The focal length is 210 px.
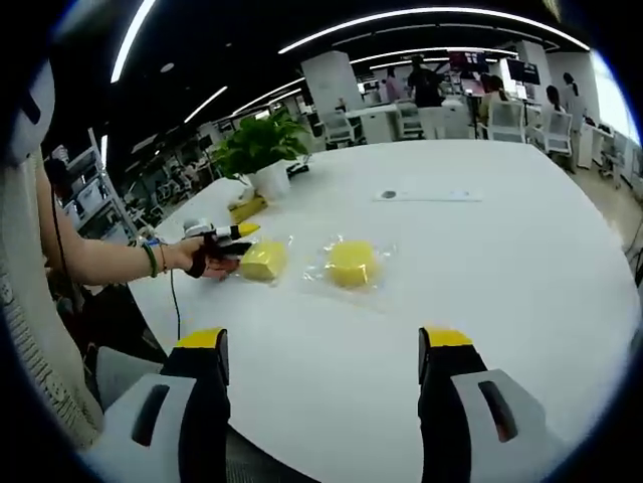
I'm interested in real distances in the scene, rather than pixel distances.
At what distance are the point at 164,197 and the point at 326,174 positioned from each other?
5645 millimetres

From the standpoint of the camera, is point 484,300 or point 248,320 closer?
point 484,300

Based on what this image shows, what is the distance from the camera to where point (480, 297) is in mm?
238

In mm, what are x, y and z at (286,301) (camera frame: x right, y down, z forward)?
(-64, 113, 361)

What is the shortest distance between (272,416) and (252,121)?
2.540 feet

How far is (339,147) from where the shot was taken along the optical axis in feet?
10.921

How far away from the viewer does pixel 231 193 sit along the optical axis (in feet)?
3.630

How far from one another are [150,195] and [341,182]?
19.206 ft

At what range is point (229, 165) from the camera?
2.296ft

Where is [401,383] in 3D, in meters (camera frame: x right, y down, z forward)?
(0.092, 0.172, 0.194)

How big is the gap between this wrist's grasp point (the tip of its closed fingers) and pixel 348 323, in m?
0.178

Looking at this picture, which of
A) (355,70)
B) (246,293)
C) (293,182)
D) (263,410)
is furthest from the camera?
(355,70)

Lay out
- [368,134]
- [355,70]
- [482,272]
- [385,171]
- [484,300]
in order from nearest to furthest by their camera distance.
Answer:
[484,300], [482,272], [385,171], [368,134], [355,70]

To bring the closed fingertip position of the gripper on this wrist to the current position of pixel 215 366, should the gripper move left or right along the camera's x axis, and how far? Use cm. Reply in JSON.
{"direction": "left", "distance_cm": 5.6}

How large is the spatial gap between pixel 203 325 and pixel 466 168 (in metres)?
0.843

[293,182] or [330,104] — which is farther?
[330,104]

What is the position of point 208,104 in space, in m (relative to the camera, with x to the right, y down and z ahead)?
(-3.029, -3.532, 4.188)

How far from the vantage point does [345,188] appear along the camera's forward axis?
66.7 centimetres

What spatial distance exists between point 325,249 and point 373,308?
18.6cm

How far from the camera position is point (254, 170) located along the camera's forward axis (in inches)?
27.90

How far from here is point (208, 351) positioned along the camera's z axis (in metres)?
0.077

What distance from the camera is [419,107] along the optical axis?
217.7 cm

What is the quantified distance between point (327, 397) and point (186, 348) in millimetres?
205

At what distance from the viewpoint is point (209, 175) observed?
15.341 ft

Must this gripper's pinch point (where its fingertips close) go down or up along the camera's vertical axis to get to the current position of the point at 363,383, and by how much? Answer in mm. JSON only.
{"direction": "down", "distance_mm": 122}

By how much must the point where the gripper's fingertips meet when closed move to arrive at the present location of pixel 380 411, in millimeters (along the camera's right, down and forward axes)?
(54, 141, 46)

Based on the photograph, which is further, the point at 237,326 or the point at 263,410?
the point at 237,326
